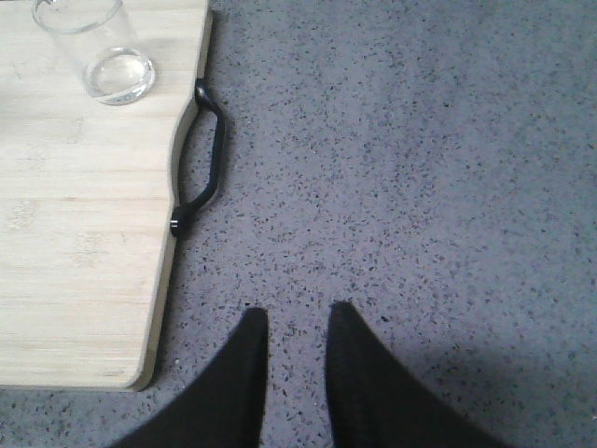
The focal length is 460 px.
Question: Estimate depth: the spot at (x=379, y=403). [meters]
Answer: 0.072m

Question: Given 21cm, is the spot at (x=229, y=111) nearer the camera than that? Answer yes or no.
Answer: no

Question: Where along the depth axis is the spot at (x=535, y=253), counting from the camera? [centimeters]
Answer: 25.2cm

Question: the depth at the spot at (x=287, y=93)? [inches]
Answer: 12.4in

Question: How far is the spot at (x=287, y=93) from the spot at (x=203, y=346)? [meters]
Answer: 0.176m

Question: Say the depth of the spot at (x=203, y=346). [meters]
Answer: 0.235m

